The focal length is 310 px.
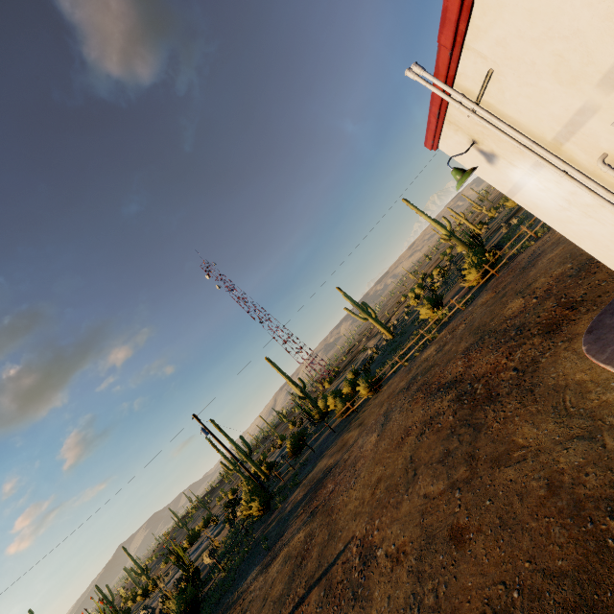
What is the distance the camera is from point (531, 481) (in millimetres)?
4918

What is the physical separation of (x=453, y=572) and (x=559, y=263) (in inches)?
394

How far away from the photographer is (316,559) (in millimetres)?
9336

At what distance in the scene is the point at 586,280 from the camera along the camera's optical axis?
8117 mm

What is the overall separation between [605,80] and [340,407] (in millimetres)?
22489

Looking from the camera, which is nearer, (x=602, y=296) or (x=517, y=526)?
(x=517, y=526)

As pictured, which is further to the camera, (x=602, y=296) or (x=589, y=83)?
(x=602, y=296)

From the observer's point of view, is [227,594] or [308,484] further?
[308,484]

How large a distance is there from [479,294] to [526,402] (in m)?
12.9

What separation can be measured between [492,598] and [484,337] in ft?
27.7

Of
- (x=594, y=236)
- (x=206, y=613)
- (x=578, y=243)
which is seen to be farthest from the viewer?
(x=206, y=613)

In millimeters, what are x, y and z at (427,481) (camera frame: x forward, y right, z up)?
(7297, 2862, -4139)

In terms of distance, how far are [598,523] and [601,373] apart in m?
2.82

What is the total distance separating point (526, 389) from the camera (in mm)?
6812

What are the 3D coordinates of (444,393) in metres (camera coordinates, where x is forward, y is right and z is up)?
(10.30, 4.62, -2.91)

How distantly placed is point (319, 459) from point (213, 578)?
9.48 meters

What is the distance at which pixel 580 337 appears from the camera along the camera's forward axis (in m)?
6.57

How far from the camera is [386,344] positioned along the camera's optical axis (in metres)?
39.7

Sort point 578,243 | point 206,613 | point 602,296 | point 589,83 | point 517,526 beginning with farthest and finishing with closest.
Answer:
1. point 206,613
2. point 602,296
3. point 578,243
4. point 517,526
5. point 589,83

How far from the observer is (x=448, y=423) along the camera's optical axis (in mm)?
8609

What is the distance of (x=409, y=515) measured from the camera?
6.96 meters

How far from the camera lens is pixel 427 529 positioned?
6.13 m

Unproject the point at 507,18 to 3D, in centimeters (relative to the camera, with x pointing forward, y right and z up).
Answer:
(271, 177, 254)
